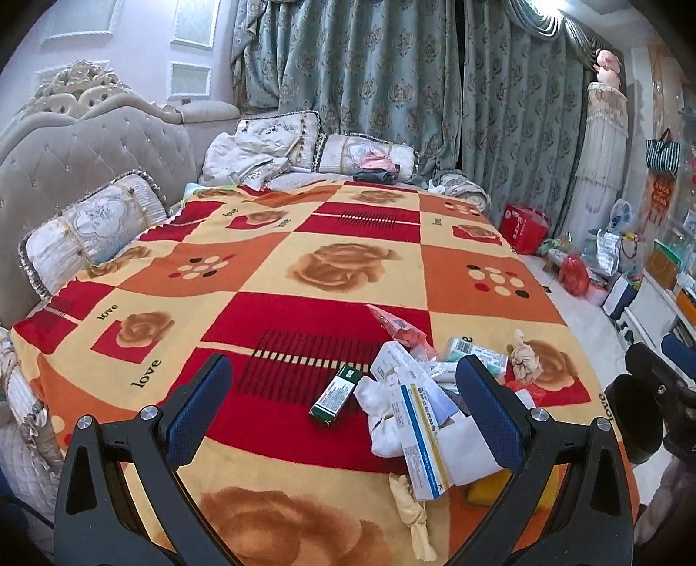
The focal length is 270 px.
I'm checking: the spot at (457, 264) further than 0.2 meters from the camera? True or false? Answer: True.
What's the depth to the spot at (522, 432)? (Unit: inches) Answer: 2.2 inches.
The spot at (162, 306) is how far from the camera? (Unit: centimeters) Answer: 41.7 centimeters.
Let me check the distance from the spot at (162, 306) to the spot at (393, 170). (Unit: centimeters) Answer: 132.7 centimeters.
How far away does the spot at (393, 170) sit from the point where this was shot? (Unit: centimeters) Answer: 138.2 centimeters.
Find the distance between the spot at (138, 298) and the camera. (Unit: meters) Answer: 0.438 meters.
